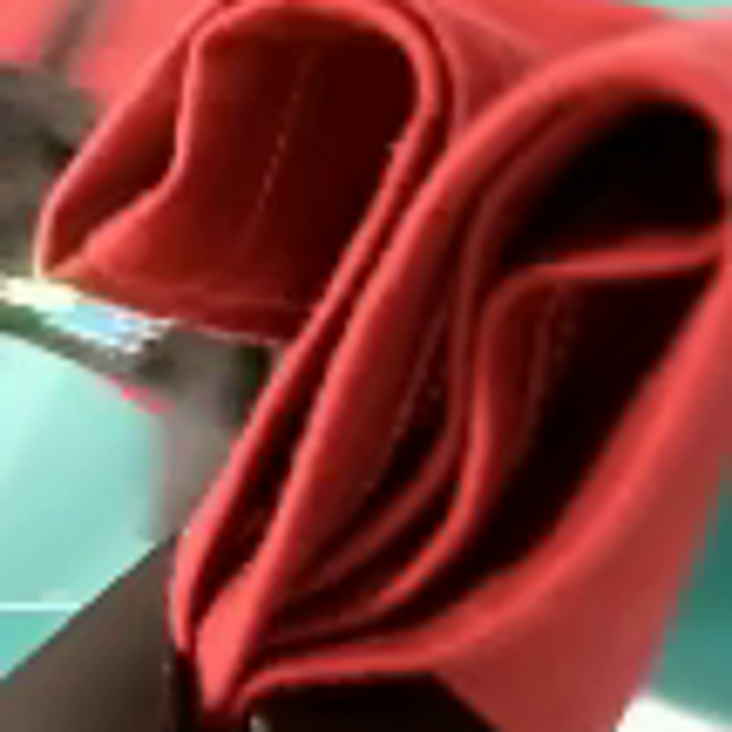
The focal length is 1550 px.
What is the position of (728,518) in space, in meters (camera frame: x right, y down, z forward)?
(0.092, 0.039, 0.419)

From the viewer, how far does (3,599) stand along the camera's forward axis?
56.2cm

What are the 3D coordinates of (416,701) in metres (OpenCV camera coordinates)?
(0.004, 0.026, 0.122)

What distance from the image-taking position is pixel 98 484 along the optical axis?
54.4cm

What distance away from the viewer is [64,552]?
1.802 feet

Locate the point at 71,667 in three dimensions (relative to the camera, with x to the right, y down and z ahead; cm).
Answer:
(-2.4, 2.5, 12.8)

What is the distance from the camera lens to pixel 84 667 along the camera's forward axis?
0.128 meters

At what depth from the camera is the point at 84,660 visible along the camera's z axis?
0.424 ft

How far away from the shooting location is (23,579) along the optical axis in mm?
558

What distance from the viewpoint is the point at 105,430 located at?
1.792 feet

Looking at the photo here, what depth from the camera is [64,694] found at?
0.401 ft

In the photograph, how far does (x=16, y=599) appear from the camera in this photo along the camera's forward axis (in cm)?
55.9
